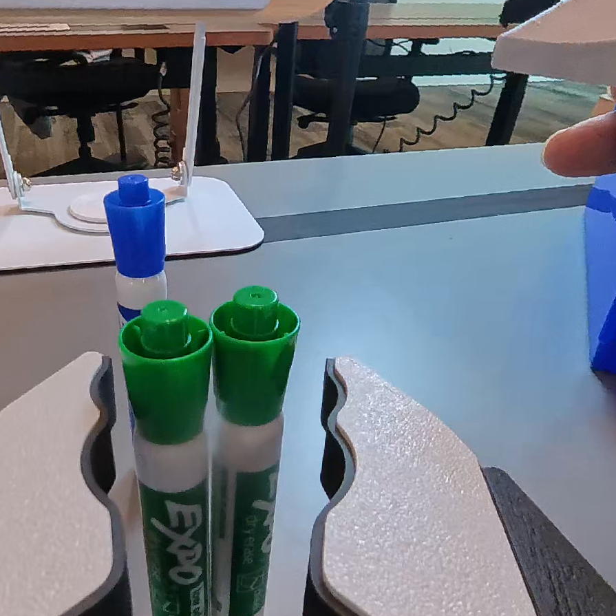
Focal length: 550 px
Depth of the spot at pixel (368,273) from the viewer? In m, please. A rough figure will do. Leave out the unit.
0.41
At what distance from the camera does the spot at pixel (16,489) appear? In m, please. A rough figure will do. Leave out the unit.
0.08
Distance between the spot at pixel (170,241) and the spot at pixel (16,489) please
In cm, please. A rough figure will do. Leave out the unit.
35
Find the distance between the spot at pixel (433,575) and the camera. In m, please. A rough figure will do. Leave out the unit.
0.07
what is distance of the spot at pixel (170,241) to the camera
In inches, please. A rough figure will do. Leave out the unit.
16
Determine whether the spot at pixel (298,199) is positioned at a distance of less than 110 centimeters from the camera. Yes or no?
Yes.
